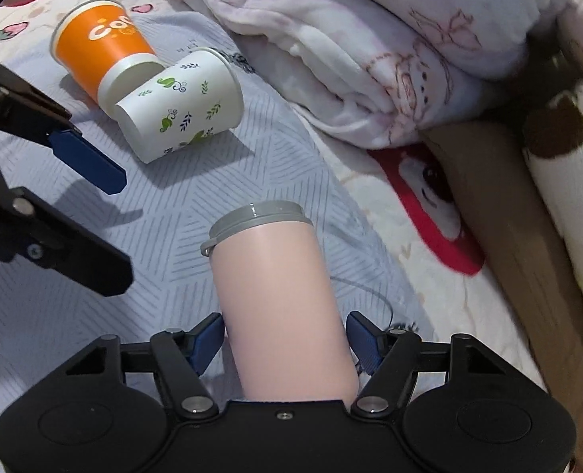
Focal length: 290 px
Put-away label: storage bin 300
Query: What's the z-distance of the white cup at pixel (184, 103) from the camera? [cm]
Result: 17.6
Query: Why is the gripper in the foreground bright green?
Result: It isn't green; the gripper is black.
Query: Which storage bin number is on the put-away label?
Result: Bin 300
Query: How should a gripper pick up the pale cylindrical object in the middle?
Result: Close the jaws gently around its sides and lift it slowly so it doesn't slip.
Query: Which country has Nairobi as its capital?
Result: Nairobi is the capital of Kenya.
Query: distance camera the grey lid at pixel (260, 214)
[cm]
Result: 13.3
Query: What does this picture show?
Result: A black gripper is positioned over a pink cylinder with a grey end on light blue cloth, with an orange and a white cylindrical object and more fabric nearby.
